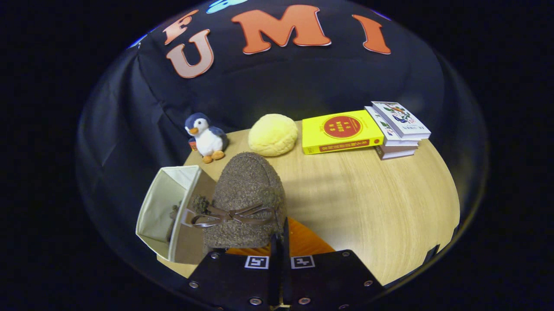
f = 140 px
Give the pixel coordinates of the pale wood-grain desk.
<368, 194>
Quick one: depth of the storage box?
approx. 11.7 in
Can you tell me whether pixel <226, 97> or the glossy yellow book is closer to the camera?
the glossy yellow book
